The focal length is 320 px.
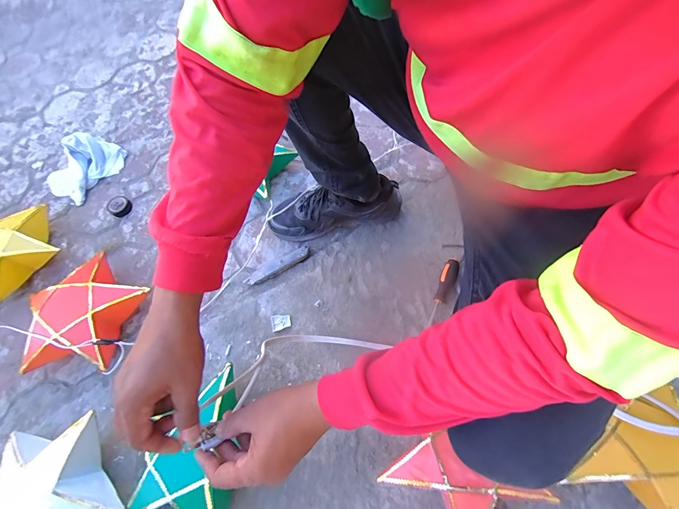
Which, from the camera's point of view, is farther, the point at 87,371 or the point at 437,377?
the point at 87,371

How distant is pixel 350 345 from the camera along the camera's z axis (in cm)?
63.7

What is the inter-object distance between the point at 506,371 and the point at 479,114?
19.2 cm

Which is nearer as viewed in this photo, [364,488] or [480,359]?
[480,359]

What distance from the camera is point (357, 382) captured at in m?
0.294

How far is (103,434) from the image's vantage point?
593mm

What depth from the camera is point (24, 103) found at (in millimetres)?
1072

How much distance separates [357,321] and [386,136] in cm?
51.5

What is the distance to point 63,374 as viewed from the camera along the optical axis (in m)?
0.658

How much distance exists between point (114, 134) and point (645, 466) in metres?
1.403

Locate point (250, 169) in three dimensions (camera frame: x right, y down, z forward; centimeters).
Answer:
(-9.0, -8.6, 32.4)

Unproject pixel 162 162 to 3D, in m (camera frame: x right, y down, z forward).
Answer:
(-0.492, -0.254, 0.890)

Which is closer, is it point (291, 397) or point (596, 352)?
point (596, 352)

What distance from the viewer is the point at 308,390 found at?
1.018ft

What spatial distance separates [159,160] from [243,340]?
0.584m

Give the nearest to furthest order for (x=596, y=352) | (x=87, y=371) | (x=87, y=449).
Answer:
1. (x=596, y=352)
2. (x=87, y=449)
3. (x=87, y=371)

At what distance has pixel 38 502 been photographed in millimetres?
496

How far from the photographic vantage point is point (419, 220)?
75.3 cm

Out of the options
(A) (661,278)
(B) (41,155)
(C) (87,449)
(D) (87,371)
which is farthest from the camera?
(B) (41,155)

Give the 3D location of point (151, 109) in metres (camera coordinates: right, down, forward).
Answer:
(-0.581, -0.447, 0.991)

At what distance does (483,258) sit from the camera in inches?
14.63

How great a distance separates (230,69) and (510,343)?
33.2cm

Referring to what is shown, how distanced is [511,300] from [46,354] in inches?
32.72
